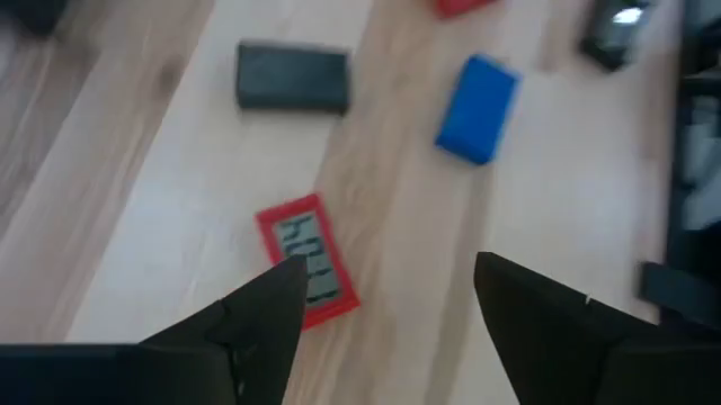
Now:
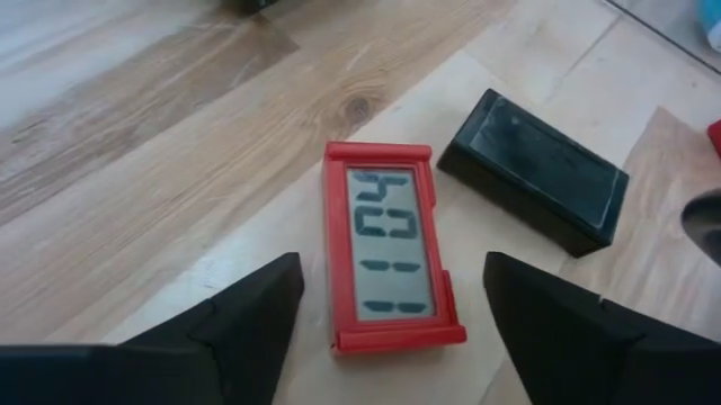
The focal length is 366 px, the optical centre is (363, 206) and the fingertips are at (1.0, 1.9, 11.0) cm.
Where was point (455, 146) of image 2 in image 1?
[242, 94]
